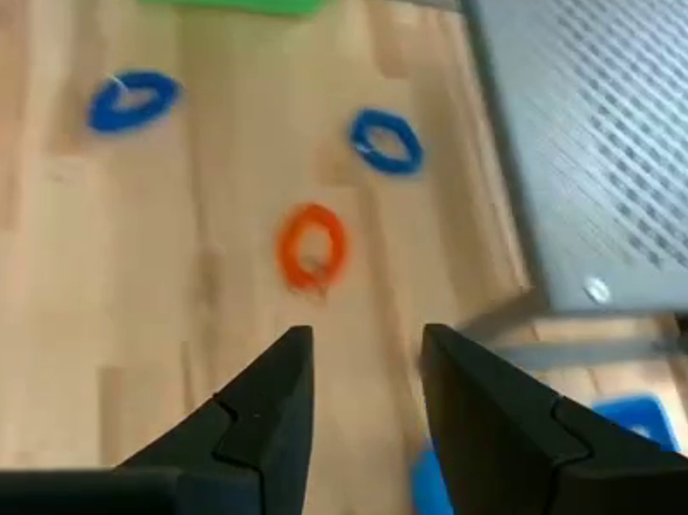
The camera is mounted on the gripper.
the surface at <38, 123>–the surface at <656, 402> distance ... 39.6 centimeters.
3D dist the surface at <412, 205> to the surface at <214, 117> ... 14.7 centimeters.
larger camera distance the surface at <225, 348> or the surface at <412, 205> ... The surface at <412, 205>.
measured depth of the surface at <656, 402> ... 32.1 centimeters.
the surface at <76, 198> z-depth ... 32.2 centimeters.
